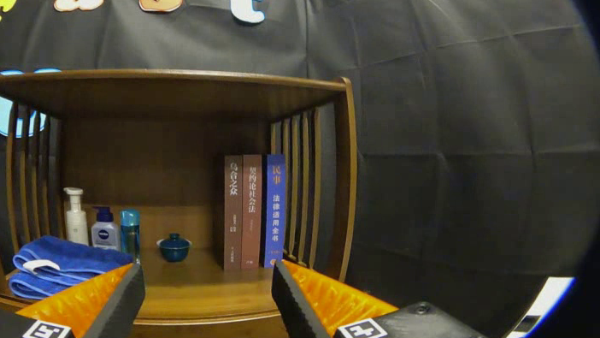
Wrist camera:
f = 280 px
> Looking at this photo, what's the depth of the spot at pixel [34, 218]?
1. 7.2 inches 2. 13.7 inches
2.
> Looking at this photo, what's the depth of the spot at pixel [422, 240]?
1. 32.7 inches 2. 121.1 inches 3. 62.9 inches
1.
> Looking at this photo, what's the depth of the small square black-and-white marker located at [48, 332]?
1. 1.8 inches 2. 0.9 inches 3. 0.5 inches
1.
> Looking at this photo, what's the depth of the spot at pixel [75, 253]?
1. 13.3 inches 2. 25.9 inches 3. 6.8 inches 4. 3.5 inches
1.
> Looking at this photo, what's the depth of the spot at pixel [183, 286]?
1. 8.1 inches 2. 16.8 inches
2.
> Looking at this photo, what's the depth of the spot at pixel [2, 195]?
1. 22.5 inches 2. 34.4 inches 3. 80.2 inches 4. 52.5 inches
1.
